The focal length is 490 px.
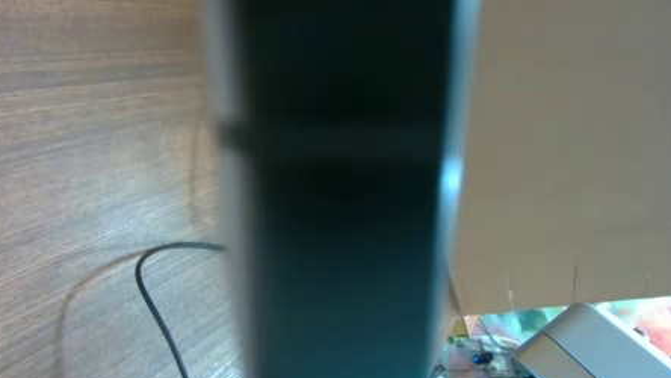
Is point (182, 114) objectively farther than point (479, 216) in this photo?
No

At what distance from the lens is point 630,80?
0.724 metres

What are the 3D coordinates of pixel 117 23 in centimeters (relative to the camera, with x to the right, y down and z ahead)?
(-18.7, -14.2, 43.0)

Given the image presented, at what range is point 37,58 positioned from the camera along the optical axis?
36.5 cm

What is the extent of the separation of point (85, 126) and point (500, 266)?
743mm

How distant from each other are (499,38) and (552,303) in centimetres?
48.4

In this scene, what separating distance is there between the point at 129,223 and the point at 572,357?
366 millimetres

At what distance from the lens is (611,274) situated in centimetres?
81.9

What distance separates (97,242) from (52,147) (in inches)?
2.99

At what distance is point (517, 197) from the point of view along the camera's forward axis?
841 mm

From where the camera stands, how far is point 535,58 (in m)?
0.775

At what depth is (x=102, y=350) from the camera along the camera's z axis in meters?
0.359

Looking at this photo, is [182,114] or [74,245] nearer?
[74,245]

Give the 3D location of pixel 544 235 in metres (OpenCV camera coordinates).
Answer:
(0.367, 0.081, 0.843)

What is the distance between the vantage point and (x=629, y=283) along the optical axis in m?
0.811

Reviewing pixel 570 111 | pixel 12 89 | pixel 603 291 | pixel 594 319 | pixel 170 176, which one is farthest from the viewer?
pixel 603 291

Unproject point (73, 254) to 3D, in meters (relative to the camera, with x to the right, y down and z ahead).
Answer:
(-0.188, 0.047, 0.356)

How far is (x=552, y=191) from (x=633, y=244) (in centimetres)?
15.7

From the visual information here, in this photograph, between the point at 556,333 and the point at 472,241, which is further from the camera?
the point at 472,241

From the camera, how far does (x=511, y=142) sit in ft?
2.691

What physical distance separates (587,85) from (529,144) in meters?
0.124

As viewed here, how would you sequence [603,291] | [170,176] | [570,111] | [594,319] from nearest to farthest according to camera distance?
[594,319] < [170,176] < [570,111] < [603,291]

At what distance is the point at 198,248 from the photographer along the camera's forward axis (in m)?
0.451
